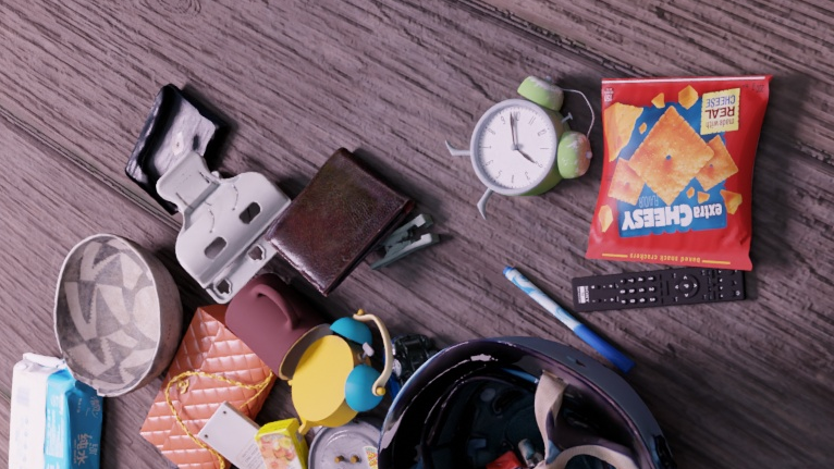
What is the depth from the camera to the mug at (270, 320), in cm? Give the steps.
Edge pixels: (239, 291), (305, 349)
True size parallel to the image plane ~ 8.7 cm
Size in the image = sqrt((305 - 239)**2 + (349 - 291)**2) = 88 px
Focal length ~ 1000 px
Depth = focal length * true size / size in the image = 1000 * 8.7 / 88 = 98.9 cm
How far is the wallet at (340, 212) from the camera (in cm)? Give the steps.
Edge pixels: (378, 176), (294, 269)
True size parallel to the image plane ~ 11.9 cm
Size in the image = sqrt((378 - 294)**2 + (269 - 176)**2) = 125 px
Depth = focal length * true size / size in the image = 1000 * 11.9 / 125 = 95.2 cm
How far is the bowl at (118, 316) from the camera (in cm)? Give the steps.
Edge pixels: (110, 233), (110, 397)
True size parallel to the image plane ~ 18.1 cm
Size in the image = 397 - 233 = 164 px
Depth = focal length * true size / size in the image = 1000 * 18.1 / 164 = 110.4 cm
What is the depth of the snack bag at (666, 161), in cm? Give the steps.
Edge pixels: (677, 78), (677, 265)
True size parallel to the image plane ~ 14.8 cm
Size in the image = 265 - 78 = 187 px
Depth = focal length * true size / size in the image = 1000 * 14.8 / 187 = 79.1 cm
